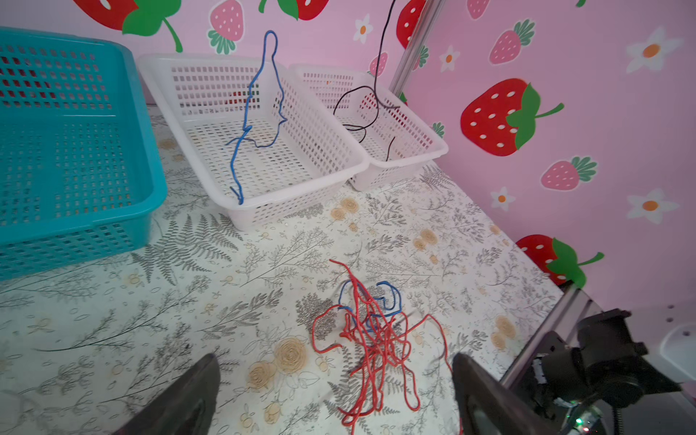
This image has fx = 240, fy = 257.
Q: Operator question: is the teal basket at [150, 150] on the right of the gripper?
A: No
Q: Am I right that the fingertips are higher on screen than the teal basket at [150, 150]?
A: No.
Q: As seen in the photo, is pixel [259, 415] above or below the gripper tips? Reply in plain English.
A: In the photo, pixel [259, 415] is below the gripper tips.
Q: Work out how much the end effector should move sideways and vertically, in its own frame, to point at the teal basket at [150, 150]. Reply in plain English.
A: The sideways and vertical offset from the gripper's axis to the teal basket at [150, 150] is 217 mm left and 36 mm up.
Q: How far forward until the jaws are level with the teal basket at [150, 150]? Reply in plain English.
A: Counting only the direction the gripper points, the teal basket at [150, 150] is ahead of the jaw tips by 237 mm.
